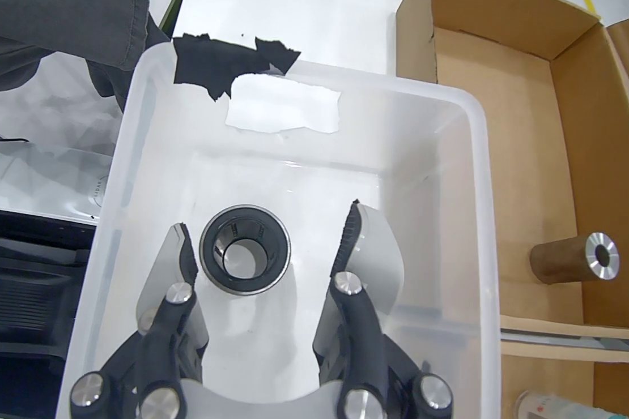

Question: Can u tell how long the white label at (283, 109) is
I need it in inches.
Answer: 2.8 inches

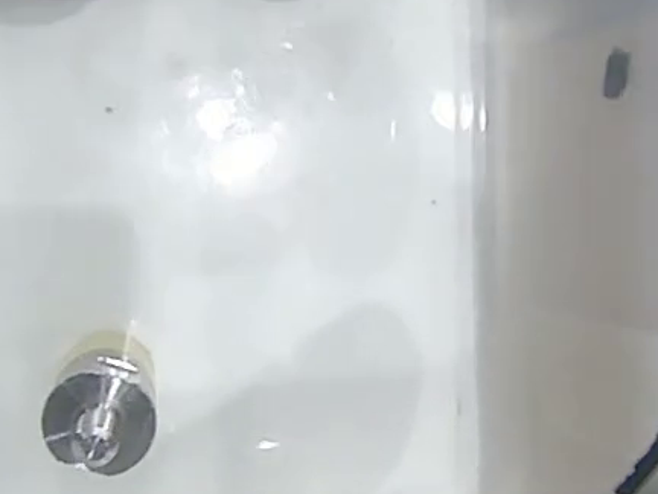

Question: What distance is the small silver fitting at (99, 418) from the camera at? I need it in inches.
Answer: 6.0 inches

